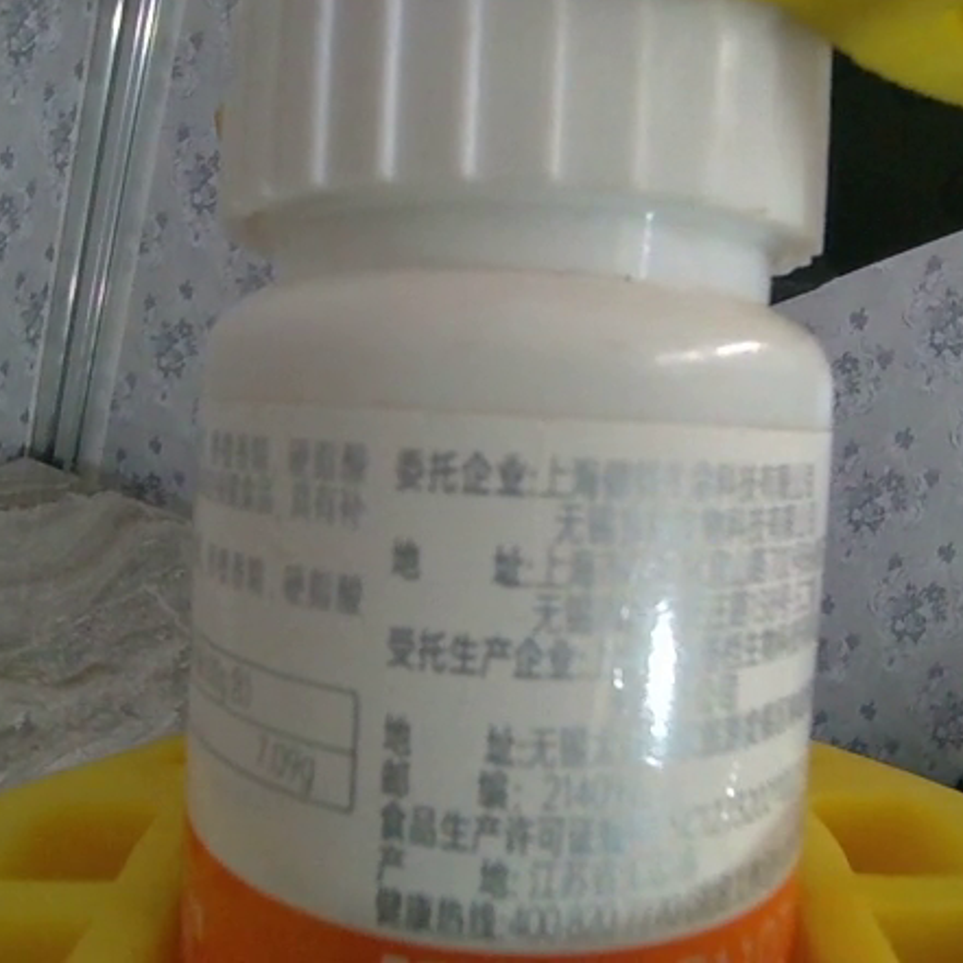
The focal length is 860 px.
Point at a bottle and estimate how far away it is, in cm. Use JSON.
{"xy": [507, 614], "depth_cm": 5.1}
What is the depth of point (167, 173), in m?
0.636
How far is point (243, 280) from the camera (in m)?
0.644
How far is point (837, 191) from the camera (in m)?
0.113
